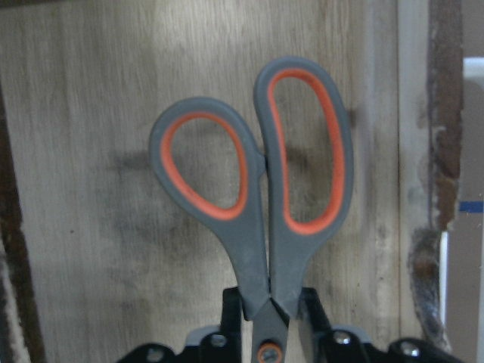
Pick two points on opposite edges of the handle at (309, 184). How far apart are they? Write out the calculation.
Physical size ≈ 3.5 cm
Edges: (269, 188), (352, 181)
Size in the image = √((352 - 269)² + (188 - 181)²) = 83 px
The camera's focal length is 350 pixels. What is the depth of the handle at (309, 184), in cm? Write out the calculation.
Depth = focal length × physical size / size in the image = 350 × 3.5 / 83 = 14.8 cm
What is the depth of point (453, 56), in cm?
10.7
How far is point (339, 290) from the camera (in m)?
0.193
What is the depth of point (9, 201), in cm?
12.2
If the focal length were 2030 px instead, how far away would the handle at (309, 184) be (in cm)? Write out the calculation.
Depth = focal length × physical size / size in the image = 2030 × 3.5 / 83 = 85.6 cm
